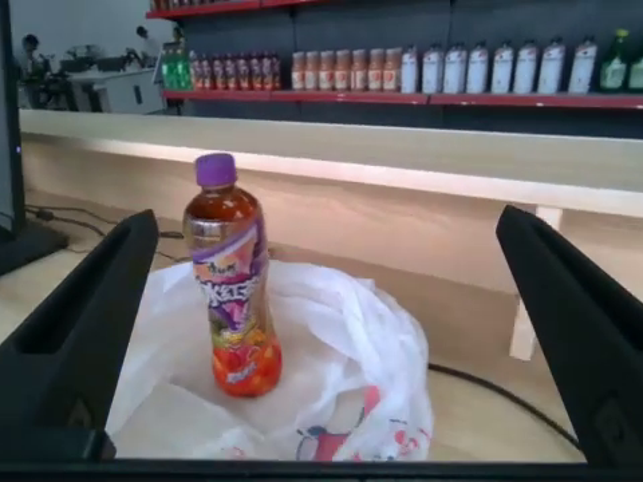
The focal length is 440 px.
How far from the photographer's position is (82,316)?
0.270 ft

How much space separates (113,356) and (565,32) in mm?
1997

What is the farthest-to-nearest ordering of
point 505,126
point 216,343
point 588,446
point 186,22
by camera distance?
1. point 186,22
2. point 505,126
3. point 216,343
4. point 588,446

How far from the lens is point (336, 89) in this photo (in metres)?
1.974

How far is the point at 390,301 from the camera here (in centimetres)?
38.3

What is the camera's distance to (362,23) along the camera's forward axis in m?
1.955

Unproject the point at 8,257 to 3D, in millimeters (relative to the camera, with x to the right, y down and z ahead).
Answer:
(-474, 26, 637)

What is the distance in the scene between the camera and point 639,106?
1.464 m

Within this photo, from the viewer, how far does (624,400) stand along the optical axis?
7.9 centimetres

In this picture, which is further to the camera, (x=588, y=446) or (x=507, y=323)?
(x=507, y=323)

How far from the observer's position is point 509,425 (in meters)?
0.344

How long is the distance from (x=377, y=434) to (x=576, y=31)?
1844 mm

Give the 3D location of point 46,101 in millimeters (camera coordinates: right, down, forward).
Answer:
(-2312, -1177, 3547)

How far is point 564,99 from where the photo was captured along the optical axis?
5.160 feet

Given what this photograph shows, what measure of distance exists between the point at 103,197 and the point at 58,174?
0.137m

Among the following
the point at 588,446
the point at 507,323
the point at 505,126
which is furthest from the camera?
the point at 505,126

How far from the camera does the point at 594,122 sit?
5.464ft

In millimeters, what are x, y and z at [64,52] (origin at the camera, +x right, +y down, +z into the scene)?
(-2207, -1622, 3641)

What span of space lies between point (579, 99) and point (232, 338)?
164.1 cm

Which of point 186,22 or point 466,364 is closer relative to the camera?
point 466,364

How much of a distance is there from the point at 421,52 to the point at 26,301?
5.747ft

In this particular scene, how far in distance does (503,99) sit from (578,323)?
179.4 centimetres

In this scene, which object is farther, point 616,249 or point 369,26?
point 369,26
